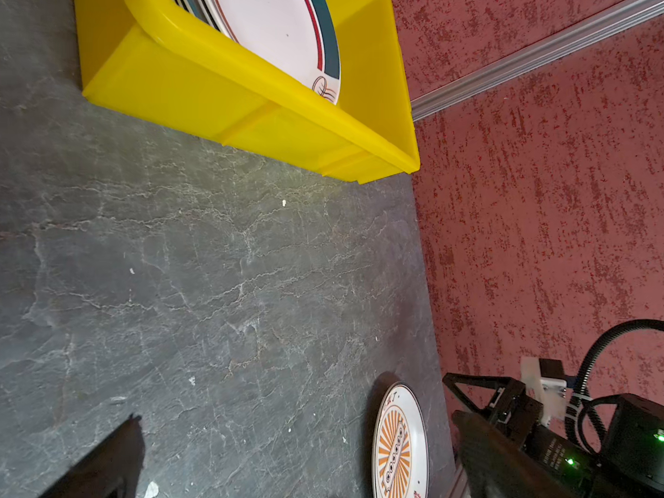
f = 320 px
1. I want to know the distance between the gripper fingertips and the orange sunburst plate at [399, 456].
The distance separating the orange sunburst plate at [399, 456] from the fingertips is 16.5 in.
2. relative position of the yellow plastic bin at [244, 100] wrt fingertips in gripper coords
The displacement from the fingertips to the yellow plastic bin at [244, 100] in the end-effector frame is 1.5 in left, 2.9 in up and 6.4 in forward.
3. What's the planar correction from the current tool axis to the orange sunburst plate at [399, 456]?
In gripper coordinates, pointing the fingers straight at the orange sunburst plate at [399, 456] calls for a shift of 5.2 in right and 13.4 in down.
